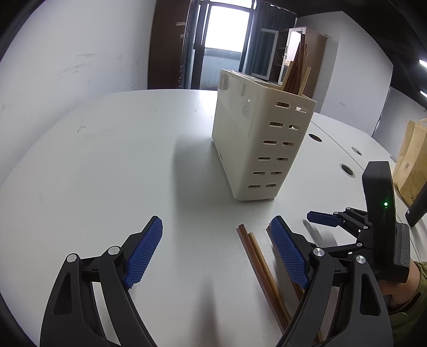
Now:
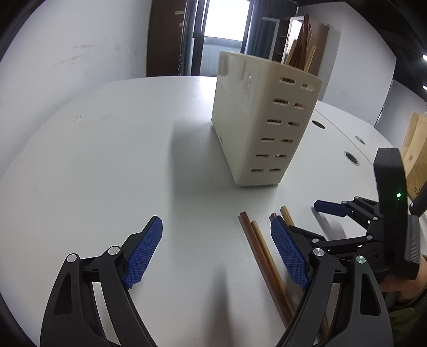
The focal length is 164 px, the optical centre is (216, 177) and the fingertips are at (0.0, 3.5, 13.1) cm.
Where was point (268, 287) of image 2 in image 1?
[263, 292]
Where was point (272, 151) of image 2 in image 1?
[268, 168]
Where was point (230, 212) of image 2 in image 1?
[229, 225]
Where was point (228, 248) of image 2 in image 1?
[226, 258]
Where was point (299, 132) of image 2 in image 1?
[294, 151]
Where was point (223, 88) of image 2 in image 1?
[223, 107]
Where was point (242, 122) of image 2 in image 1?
[241, 142]
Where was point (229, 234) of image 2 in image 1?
[227, 246]
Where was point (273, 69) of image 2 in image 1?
[269, 95]
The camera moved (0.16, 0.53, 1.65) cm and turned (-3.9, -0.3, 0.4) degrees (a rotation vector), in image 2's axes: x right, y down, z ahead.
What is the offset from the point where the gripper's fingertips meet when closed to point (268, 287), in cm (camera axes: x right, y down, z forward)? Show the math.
In image 1: (263, 292)
Lens distortion: too large to triangulate
Depth by eye ≈ 12.4 cm
Right of the camera ≈ 4.9 cm
Down from the camera ≈ 10.5 cm
Offset = (right, down, depth) − fingertips = (4.9, 10.5, 12.4) − (0.0, 3.5, 13.1) = (4.9, 7.0, -0.7) cm
Between the fingers? no
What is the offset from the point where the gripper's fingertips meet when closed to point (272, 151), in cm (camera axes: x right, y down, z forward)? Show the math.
In image 1: (268, 168)
Lens distortion: small
Corrected for the turn = (268, 168) rotated by (3.9, 0.3, -0.4) degrees = (269, 156)
Disparity in y = 156 − 151 = 5 px, too small to triangulate
Depth by eye ≈ 17.5 cm
Right of the camera ≈ 6.3 cm
Down from the camera ≈ -2.9 cm
Offset = (right, down, depth) − fingertips = (6.3, -2.9, 17.5) − (0.0, 3.5, 13.1) = (6.3, -6.4, 4.4) cm
Between the fingers? no
